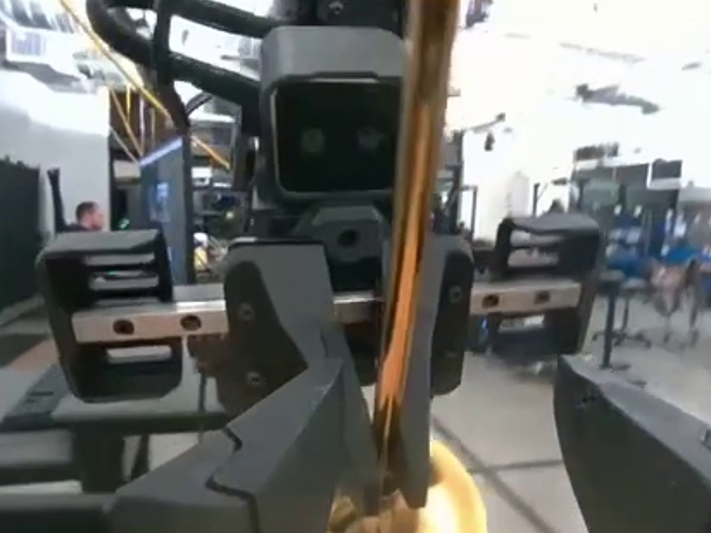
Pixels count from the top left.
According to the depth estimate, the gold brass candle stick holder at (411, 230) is 0.09 meters from the camera.
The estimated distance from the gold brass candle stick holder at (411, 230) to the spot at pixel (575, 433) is 0.04 meters.
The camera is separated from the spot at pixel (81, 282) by 0.18 meters.
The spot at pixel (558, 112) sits 5.21 meters from the camera.
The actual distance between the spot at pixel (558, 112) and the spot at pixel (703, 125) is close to 1.26 meters.
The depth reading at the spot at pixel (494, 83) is 5.26 meters.
